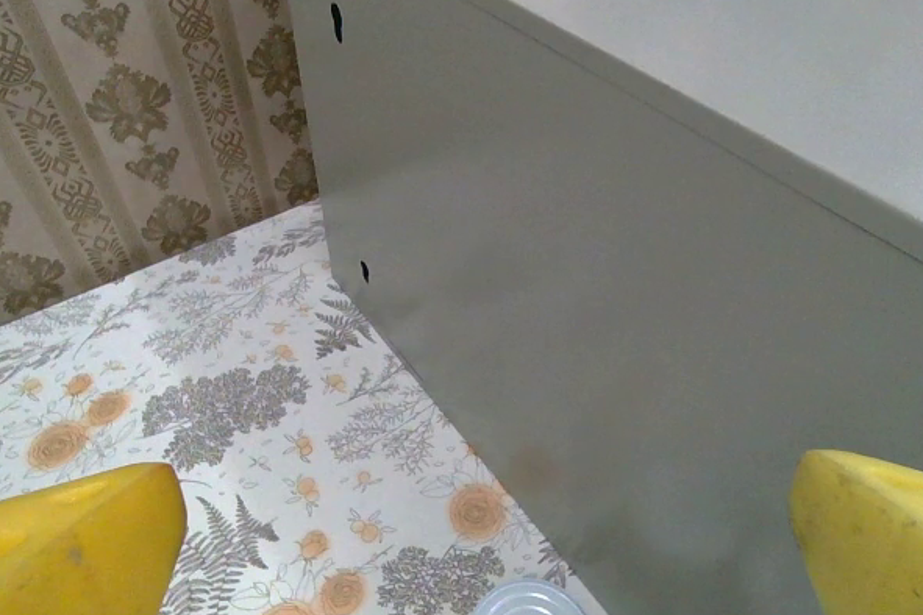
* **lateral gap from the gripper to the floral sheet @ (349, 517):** Left 9.3 cm
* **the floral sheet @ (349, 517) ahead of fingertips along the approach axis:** 24.4 cm
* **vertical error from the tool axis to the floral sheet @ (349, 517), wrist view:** Down 28.3 cm
